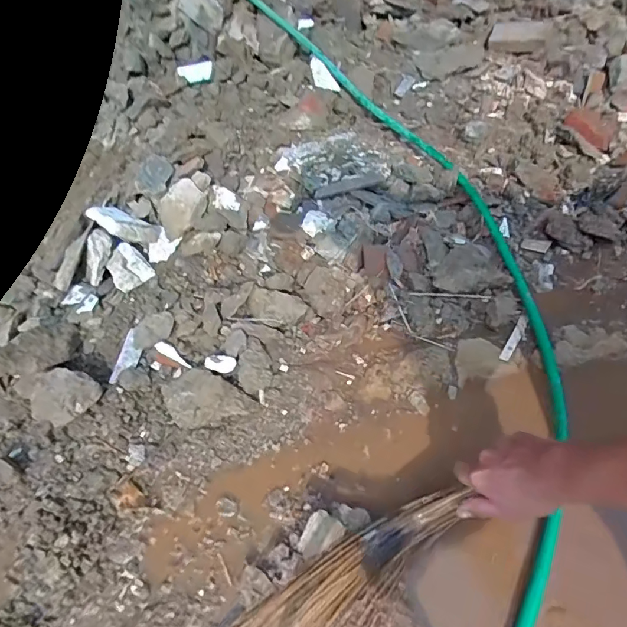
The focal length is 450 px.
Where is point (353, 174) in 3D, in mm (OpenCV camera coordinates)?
(85, -296, 963)

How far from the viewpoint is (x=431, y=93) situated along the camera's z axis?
3.823 feet

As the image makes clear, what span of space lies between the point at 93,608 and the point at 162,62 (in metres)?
1.189

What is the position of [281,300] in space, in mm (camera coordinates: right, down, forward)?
(-56, -23, 784)

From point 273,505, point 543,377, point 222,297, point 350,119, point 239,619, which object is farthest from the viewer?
point 350,119

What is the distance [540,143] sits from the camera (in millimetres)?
1043

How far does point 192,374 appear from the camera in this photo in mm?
726

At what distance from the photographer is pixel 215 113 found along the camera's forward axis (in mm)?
1046

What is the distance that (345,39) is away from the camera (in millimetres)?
1354

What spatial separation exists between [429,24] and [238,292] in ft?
3.425

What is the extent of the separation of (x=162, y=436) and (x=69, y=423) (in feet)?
0.469

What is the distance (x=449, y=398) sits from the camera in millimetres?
716

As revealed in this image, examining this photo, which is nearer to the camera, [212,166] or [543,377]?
[543,377]

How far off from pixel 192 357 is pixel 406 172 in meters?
0.567

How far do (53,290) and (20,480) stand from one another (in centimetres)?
31.1

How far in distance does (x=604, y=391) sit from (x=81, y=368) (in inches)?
33.32

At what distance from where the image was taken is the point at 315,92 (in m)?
1.115

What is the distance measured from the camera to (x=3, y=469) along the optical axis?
0.646 metres

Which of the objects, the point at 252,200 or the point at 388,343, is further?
the point at 252,200

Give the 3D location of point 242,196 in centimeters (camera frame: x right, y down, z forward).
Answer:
(-14.8, -24.5, 94.5)

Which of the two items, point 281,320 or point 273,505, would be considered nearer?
point 273,505

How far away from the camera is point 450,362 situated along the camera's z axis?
2.474ft

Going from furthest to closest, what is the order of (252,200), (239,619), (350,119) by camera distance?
1. (350,119)
2. (252,200)
3. (239,619)
